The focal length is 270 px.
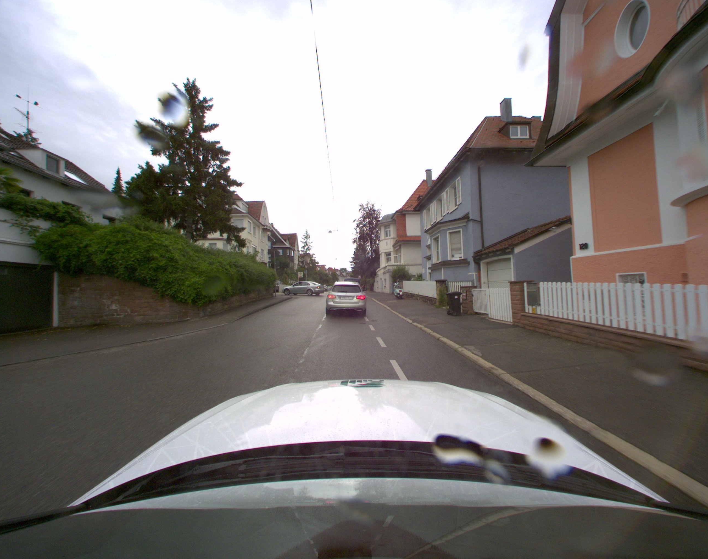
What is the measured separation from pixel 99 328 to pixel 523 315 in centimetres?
1345

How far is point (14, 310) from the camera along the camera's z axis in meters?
9.43

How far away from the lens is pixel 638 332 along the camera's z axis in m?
4.38

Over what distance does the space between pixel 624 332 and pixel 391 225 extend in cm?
2823

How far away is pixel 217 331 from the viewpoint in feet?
26.6

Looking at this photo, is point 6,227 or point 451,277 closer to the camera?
point 6,227

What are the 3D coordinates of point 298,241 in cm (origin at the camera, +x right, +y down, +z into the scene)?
(-1633, -1128, 7941)

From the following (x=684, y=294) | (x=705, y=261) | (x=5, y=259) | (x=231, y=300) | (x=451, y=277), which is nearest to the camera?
(x=684, y=294)

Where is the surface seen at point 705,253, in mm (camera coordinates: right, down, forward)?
(5854, -435, 4308)

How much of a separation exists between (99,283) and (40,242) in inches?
81.6

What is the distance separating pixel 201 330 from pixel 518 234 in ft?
48.9

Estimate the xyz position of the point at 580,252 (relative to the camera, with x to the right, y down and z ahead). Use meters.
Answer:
(6.54, -0.78, 7.53)

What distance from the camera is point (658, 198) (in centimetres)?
563

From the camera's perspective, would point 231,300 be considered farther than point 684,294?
Yes

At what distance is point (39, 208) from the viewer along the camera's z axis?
10.1 meters

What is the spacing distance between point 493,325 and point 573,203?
4.29 m

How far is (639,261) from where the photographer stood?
5.99 meters

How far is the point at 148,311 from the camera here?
10768mm

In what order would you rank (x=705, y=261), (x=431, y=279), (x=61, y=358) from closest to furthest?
1. (x=705, y=261)
2. (x=61, y=358)
3. (x=431, y=279)

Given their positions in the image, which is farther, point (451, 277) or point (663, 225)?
point (451, 277)

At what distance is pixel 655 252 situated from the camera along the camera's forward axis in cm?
564

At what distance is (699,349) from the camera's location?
354 cm

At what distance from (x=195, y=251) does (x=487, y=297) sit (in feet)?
43.5
